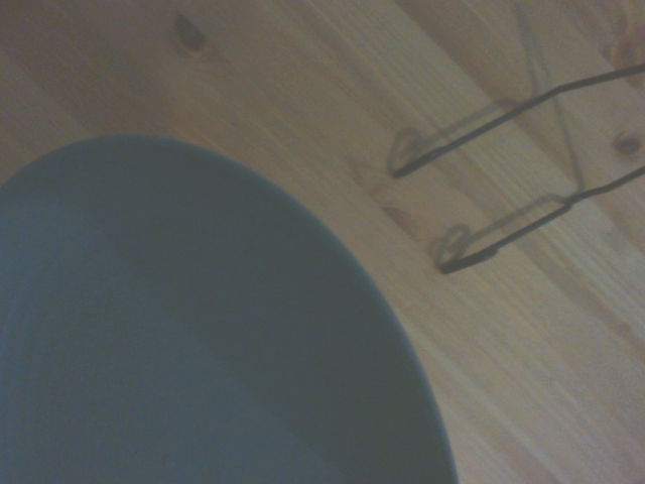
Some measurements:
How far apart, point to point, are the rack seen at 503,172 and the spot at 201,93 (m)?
Estimated: 0.207 meters.

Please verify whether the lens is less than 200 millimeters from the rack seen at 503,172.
no

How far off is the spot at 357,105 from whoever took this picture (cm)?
40.1 centimeters from the camera.

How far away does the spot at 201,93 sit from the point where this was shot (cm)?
Looks like 38.5 centimeters.

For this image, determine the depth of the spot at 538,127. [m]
It's 0.420 meters away.

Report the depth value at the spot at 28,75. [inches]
Depth: 14.5 inches.

